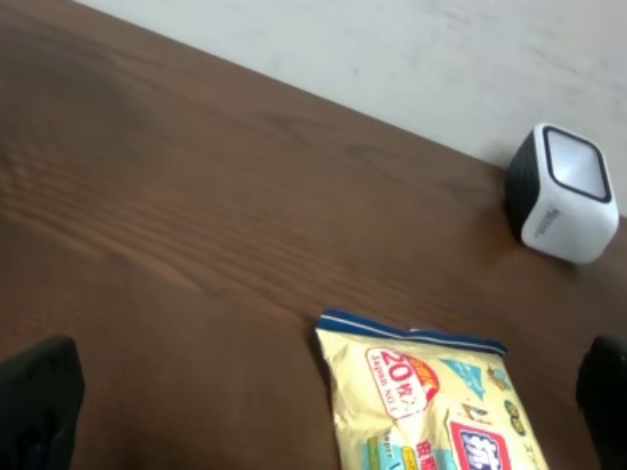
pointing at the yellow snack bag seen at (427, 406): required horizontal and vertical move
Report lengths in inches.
2.1 in right, 5.6 in down.
